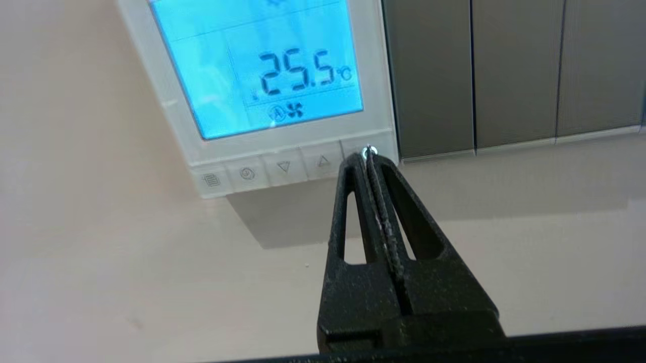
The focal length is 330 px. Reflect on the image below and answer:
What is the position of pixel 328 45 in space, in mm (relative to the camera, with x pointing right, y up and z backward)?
(1, 46, -108)

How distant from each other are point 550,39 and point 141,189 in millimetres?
177

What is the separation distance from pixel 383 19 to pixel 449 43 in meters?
0.023

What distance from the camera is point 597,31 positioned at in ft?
0.338

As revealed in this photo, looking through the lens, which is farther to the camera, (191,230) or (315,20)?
(191,230)

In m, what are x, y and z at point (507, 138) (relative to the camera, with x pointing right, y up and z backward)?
(0.067, 0.017, -0.119)

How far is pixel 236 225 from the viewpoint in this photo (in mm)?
163

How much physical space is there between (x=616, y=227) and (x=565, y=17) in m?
0.110

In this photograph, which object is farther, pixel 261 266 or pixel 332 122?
pixel 261 266

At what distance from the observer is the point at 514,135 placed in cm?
11.8

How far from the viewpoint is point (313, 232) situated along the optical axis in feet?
0.535

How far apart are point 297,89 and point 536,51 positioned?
0.081 m

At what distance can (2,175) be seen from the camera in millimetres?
155

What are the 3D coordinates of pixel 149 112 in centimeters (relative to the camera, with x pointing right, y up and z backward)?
(-7.5, 3.1, -13.7)

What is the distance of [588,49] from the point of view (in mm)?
105

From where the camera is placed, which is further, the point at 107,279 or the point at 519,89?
the point at 107,279

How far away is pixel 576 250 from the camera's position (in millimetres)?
161

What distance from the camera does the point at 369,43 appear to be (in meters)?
0.107

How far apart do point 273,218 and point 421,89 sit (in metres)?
0.090

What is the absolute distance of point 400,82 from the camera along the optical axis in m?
0.114

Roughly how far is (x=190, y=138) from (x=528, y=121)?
0.125 m
